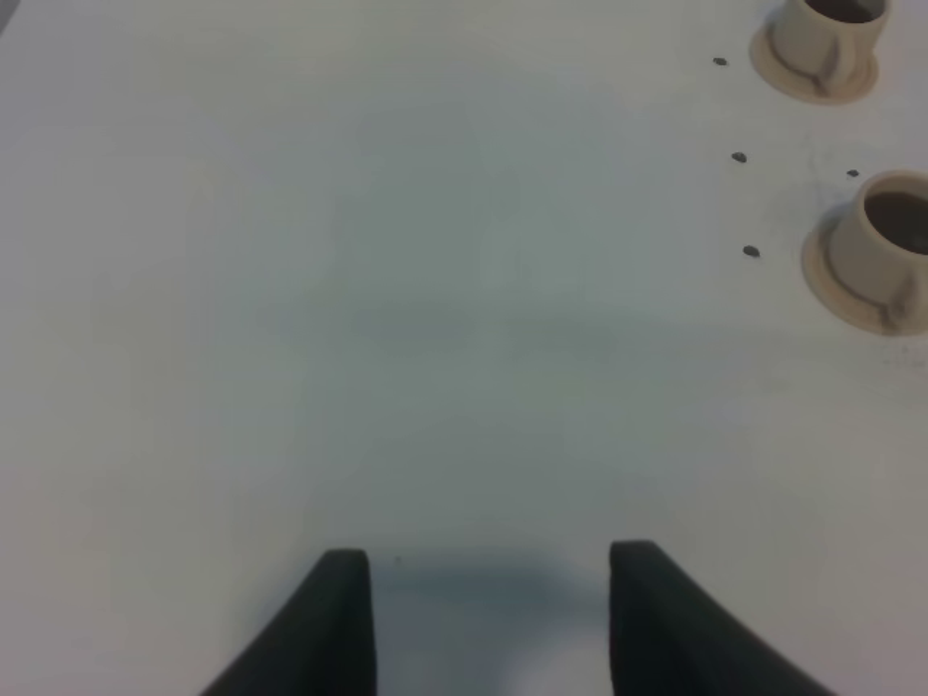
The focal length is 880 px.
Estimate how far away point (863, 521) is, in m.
0.343
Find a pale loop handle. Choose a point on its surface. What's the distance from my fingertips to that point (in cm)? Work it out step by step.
Where the fingertips would meet: pixel (496, 567), depth ~ 12.4 cm
Pale loop handle: pixel (843, 64), depth ~ 46.2 cm
Ahead = object depth - fingertip depth = 46.2 - 12.4 = 33.8 cm
Right of the fingertips ~ 19.0 cm
Down from the fingertips ~ -18.1 cm
Straight-line distance = sqrt(ahead**2 + right**2 + down**2) = sqrt(33.8**2 + 19.0**2 + (-18.1)**2) = 42.8 cm
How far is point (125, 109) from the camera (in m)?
0.441
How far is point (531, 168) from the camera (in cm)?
44.0
